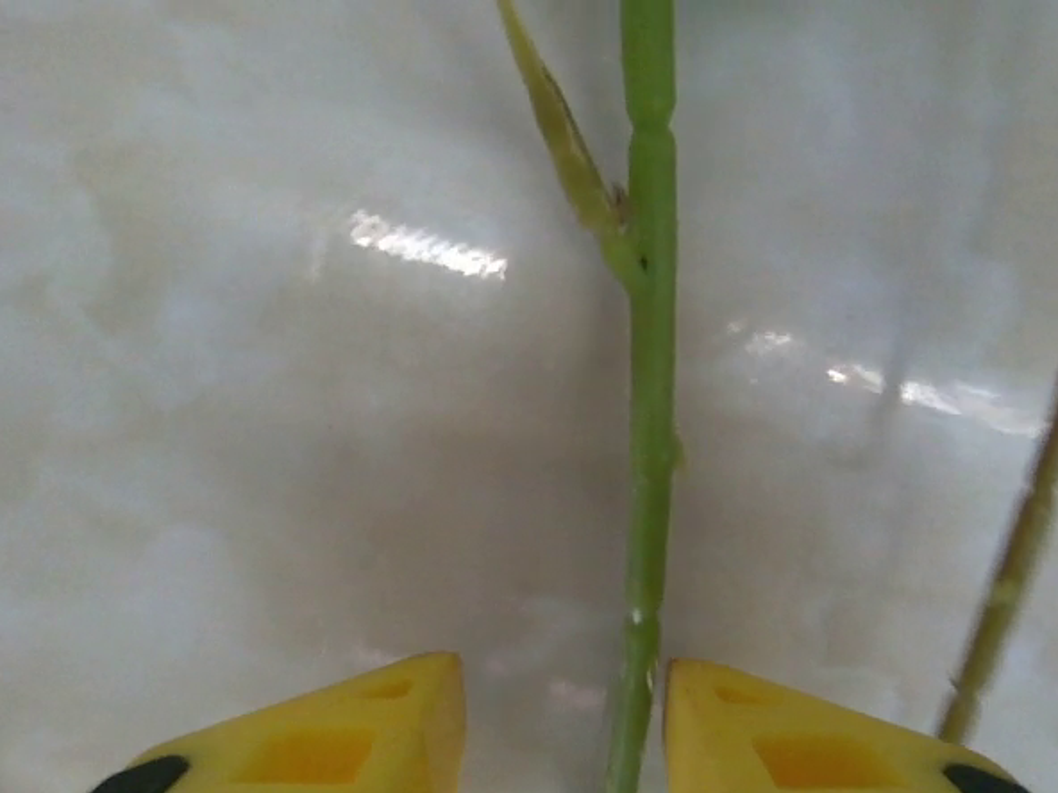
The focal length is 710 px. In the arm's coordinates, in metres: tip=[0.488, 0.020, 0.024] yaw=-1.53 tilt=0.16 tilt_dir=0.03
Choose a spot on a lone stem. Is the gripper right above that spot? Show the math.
Lone stem: pixel (647, 358)
Going straight down, the gripper lands at: (566, 667)
Gap right in the image ≈ 0.010 m
Gap up in the image ≈ 0.045 m
Image right, in the arm's axes = (cos(yaw), sin(yaw)) = (cos(-1.53), sin(-1.53)) = (0.041, -0.999)
Image up, in the arm's axes = (-sin(yaw), cos(yaw)) = (0.999, 0.041)
Move = gap right * image right + gap up * image up = 0.010 * (0.041, -0.999) + 0.045 * (0.999, 0.041) = (0.045, -0.008) m
New position = tip + move = (0.488, 0.020) + (0.045, -0.008) = (0.533, 0.012) m
Length of the move = sqrt(0.045^2 + (-0.008)^2) = 0.046 m
Lined up (within 0.02 m)? 0.046 >= 0.02, so no
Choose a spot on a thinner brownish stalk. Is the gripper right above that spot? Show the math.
Thinner brownish stalk: pixel (1046, 500)
Going straight down, the gripper lands at: (566, 667)
Gap right in the image ≈ 0.060 m
Gap up in the image ≈ 0.027 m
Image right, in the arm's axes = (cos(yaw), sin(yaw)) = (cos(-1.53), sin(-1.53)) = (0.041, -0.999)
Image up, in the arm's axes = (-sin(yaw), cos(yaw)) = (0.999, 0.041)
Move = gap right * image right + gap up * image up = 0.060 * (0.041, -0.999) + 0.027 * (0.999, 0.041) = (0.029, -0.059) m
New position = tip + move = (0.488, 0.020) + (0.029, -0.059) = (0.517, -0.039) m
Length of the move = sqrt(0.029^2 + (-0.059)^2) = 0.066 m
Lined up (within 0.02 m)? 0.066 >= 0.02, so no
